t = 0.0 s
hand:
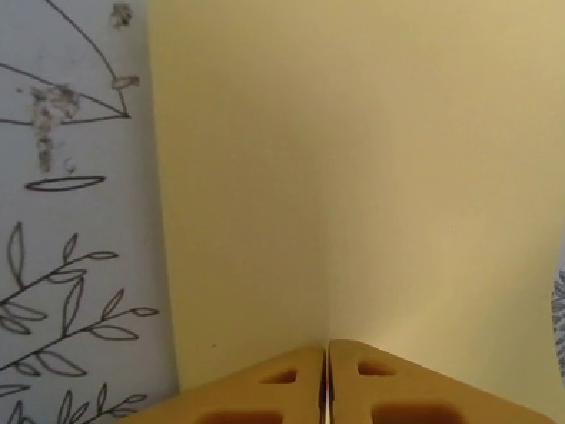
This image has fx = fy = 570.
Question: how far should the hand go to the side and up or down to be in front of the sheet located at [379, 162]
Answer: Right: 8 mm, up: 34 mm

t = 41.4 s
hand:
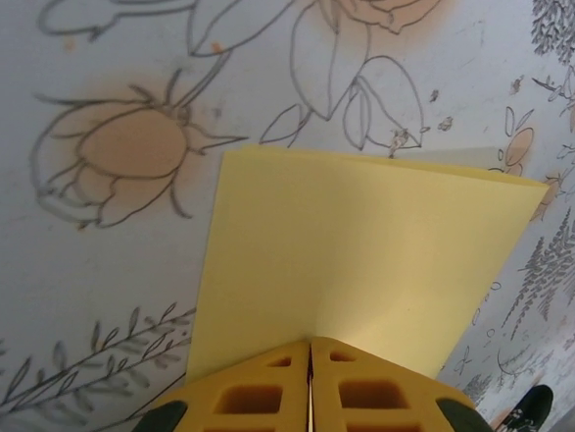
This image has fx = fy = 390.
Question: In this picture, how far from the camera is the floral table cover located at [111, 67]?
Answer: About 45 mm

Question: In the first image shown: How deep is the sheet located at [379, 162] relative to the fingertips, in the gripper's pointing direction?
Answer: About 9 mm

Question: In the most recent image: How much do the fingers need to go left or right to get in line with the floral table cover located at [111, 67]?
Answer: Left: 24 mm

